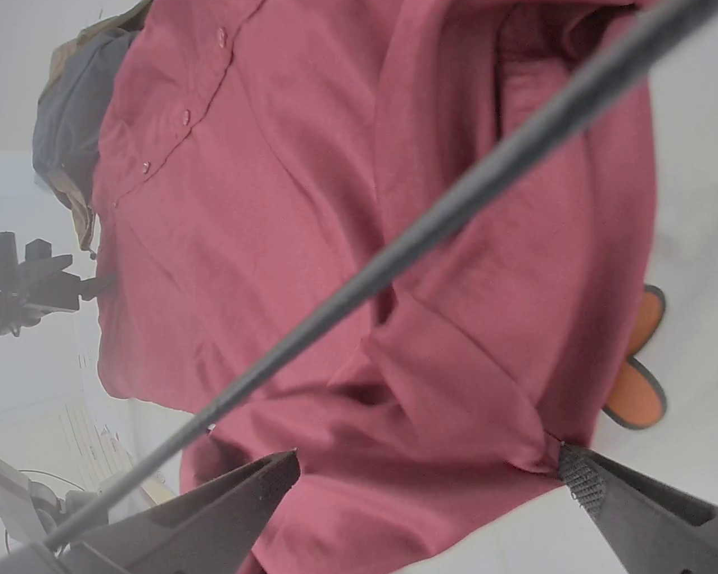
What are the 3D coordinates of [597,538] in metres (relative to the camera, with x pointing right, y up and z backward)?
(0.084, -0.095, -0.060)

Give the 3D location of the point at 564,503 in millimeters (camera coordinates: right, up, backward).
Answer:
(69, -77, -69)

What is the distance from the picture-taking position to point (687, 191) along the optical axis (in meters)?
0.048

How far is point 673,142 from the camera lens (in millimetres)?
50

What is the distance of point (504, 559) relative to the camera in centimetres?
8.2

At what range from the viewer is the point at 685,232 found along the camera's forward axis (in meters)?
0.050

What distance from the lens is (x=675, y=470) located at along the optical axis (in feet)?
0.151

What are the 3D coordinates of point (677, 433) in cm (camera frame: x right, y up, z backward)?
(9.5, -4.4, -4.8)

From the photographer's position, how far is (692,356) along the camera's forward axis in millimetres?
47

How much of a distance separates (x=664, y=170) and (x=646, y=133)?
1.5 centimetres

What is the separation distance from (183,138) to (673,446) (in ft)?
1.060

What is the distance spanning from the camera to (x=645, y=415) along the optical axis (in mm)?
56

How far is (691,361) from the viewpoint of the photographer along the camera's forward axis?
4.7 cm

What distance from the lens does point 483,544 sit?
8.5 cm

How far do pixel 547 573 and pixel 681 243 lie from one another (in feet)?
0.458
